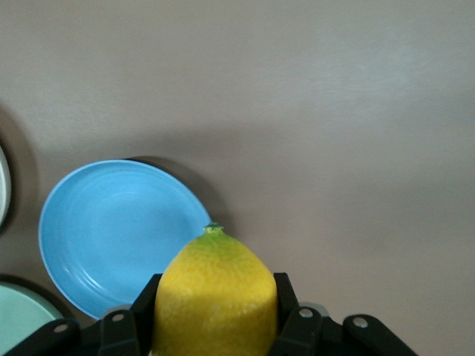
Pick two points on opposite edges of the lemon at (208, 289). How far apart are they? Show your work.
True size ≈ 5.5 cm
Opposite edges: (157, 289), (276, 289)
Size in pixels = 276 − 157 = 119 px
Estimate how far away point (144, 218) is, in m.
0.317
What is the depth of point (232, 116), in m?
0.293
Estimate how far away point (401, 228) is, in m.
0.305
